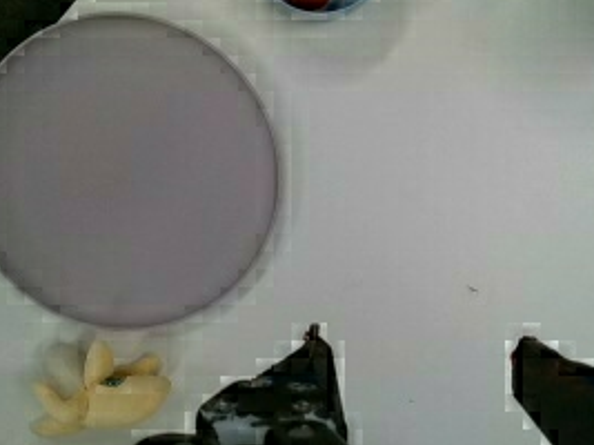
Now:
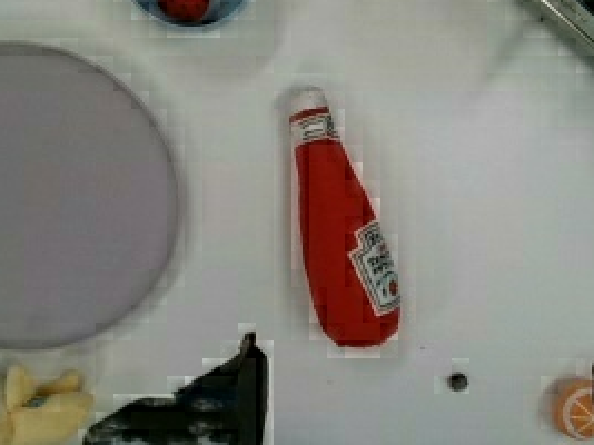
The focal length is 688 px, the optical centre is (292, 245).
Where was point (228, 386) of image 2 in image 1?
on the gripper
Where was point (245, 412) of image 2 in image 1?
on the gripper
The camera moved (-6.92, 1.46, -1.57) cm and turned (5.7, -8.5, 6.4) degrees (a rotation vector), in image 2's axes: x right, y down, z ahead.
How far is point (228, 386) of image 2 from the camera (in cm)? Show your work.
Match in image 1: it moves with the camera, so can't triangulate
Estimated depth: about 13.1 cm
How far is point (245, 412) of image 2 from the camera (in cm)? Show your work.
Match in image 1: it moves with the camera, so can't triangulate
Estimated depth: about 12.3 cm
